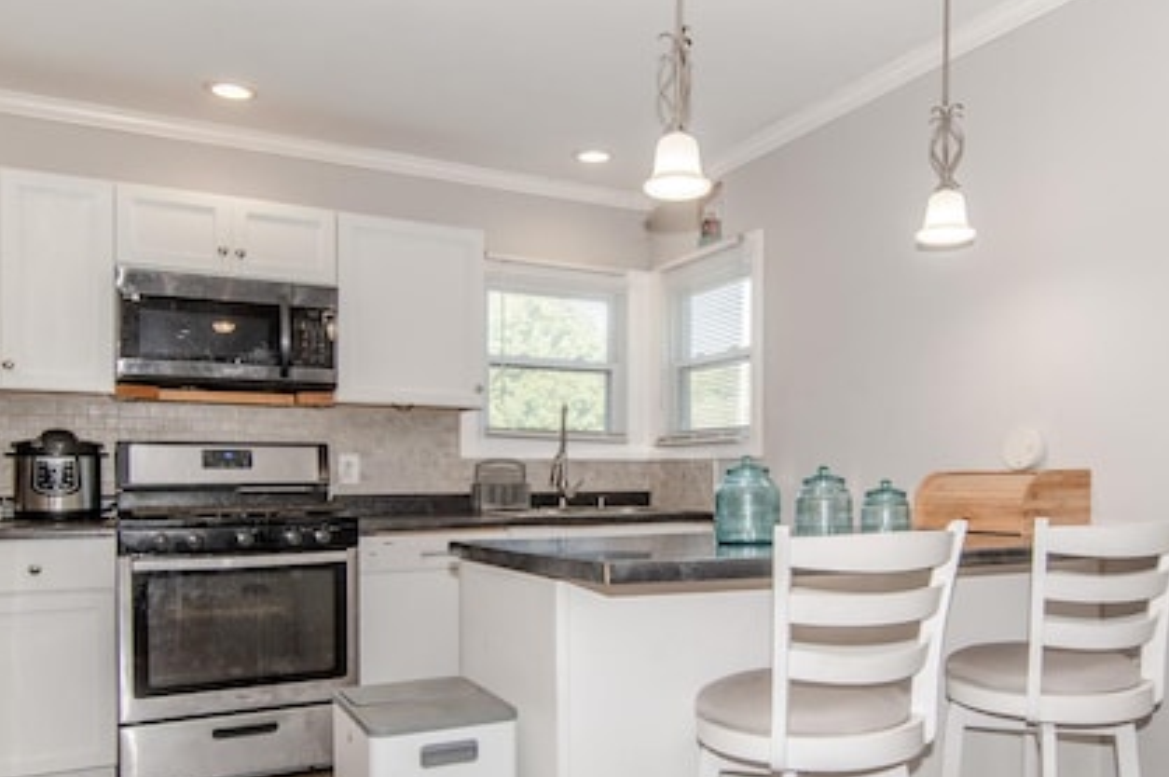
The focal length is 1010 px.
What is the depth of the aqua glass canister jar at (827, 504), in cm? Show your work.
Endpoints: (823, 465), (823, 536)
True size ≈ 16.4 cm
Apparent size = 536 - 465 = 71 px
Distance from the camera = focal length × true size / apparent size = 1010 × 16.4 / 71 = 233.3 cm
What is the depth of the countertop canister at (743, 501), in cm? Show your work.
Endpoints: (747, 456), (746, 546)
True size ≈ 20.0 cm
Apparent size = √((747 - 746)² + (546 - 456)²) = 90 px
Distance from the camera = focal length × true size / apparent size = 1010 × 20.0 / 90 = 224.4 cm
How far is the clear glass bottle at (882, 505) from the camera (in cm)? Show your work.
Endpoints: (886, 479), (886, 532)
True size ≈ 12.7 cm
Apparent size = 532 - 479 = 53 px
Distance from the camera = focal length × true size / apparent size = 1010 × 12.7 / 53 = 242.0 cm
